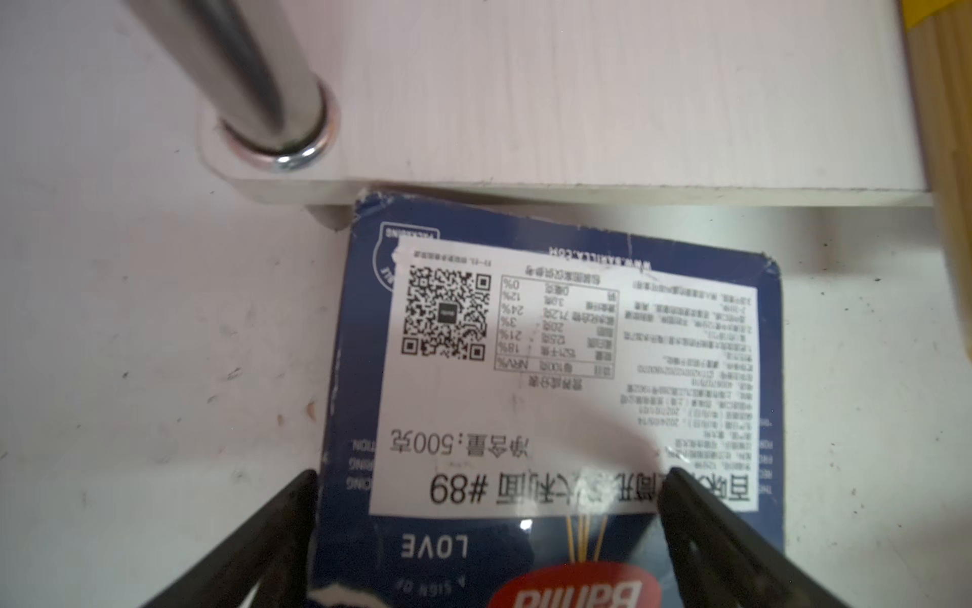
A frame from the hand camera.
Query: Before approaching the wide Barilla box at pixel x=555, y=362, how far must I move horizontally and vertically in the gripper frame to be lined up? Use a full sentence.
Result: It's 18 millimeters to the right and 31 millimeters up in the gripper's frame.
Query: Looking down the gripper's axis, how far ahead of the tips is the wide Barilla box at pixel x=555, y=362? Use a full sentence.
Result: Only counting the approach direction, the wide Barilla box at pixel x=555, y=362 is forward of the fingertip plane by 14 millimeters.
